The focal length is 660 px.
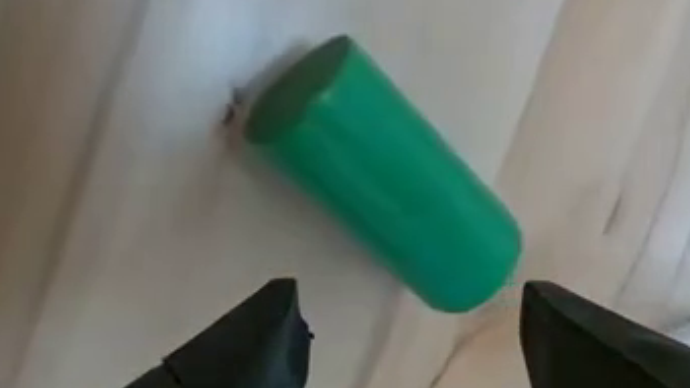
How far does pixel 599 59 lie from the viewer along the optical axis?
0.601ft

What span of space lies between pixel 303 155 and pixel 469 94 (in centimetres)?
5.9

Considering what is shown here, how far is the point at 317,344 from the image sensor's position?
0.530 ft

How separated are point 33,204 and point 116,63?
0.107 feet

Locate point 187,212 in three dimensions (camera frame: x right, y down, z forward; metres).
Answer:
(-0.034, 0.004, 0.144)

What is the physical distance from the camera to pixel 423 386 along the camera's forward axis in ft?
0.578

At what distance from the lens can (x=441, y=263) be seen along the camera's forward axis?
141mm

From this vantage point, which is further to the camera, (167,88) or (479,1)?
(479,1)

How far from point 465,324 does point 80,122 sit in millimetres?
109

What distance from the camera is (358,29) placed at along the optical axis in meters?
0.153

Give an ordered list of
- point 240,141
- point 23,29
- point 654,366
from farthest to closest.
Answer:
1. point 240,141
2. point 23,29
3. point 654,366

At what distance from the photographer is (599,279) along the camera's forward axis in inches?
7.72

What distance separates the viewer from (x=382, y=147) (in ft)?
0.430

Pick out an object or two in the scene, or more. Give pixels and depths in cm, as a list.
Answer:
- green cylinder block [384,208]: 13.4 cm

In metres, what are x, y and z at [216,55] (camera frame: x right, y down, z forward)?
(-0.027, -0.029, 0.141)

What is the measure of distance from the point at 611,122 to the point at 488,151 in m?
0.044

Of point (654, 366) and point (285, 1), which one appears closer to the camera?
point (654, 366)

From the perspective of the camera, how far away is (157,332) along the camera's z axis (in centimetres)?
14.6
